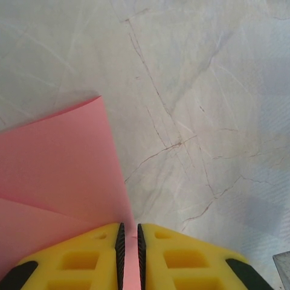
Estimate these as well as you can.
The camera is separated from the spot at (131, 90) by 9 centimeters.
The photo places the spot at (214, 220) at a depth of 16 centimeters.
In camera coordinates, the pink paper located at (47, 181) has a depth of 7 centimeters.
Comparing the spot at (189, 215) with the spot at (272, 116), the object at greater depth is the spot at (272, 116).
Of the spot at (232, 254) and the spot at (131, 160), the more remote from the camera is the spot at (131, 160).
From the viewpoint of this photo, the spot at (6, 242) is 6 centimeters away.
